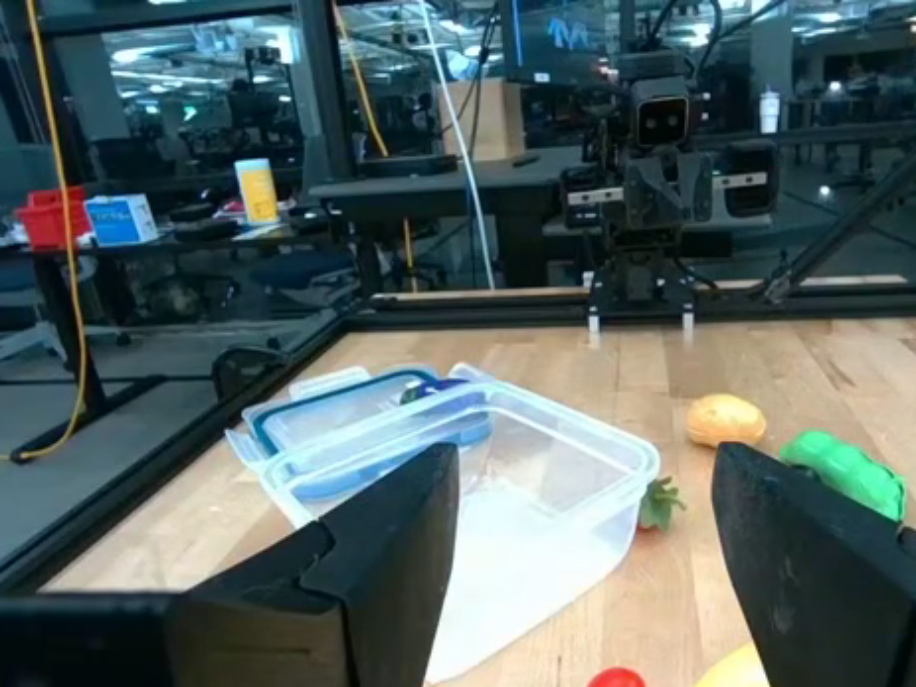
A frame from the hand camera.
(1) Current distance from fingertips to the yellow toy lemon @ [727, 418]?
Solution: Approximately 0.363 metres.
